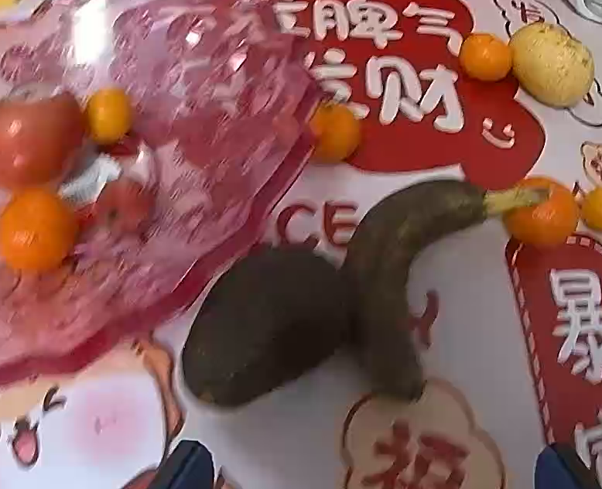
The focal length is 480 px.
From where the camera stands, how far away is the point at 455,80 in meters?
0.340

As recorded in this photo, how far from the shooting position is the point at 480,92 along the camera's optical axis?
336 mm

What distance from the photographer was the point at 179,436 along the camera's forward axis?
0.664 ft

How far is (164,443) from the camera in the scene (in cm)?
20.0

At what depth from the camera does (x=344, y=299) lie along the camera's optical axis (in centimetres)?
20.4

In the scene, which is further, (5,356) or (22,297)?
(22,297)

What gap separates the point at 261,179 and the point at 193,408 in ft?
0.357

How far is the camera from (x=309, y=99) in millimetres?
216

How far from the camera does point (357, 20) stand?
1.228 feet

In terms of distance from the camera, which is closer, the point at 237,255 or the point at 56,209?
the point at 237,255

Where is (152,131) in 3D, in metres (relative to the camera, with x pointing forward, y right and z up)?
(0.293, -0.096, 0.075)

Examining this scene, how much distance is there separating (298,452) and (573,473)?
143mm

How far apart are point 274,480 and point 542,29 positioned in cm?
35.5

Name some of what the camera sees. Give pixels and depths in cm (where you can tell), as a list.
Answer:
- pink glass fruit plate [77,169]
- dark avocado [267,329]: 18.3 cm
- apple [27,139]: 23.1 cm
- blackened banana [399,282]: 22.0 cm
- large tangerine [542,213]: 23.4 cm

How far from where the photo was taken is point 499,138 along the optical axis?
0.311m

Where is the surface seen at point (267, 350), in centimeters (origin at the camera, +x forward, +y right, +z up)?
(18.2, -1.4, -4.1)

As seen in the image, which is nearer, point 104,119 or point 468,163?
point 104,119

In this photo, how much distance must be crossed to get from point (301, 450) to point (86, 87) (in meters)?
0.272
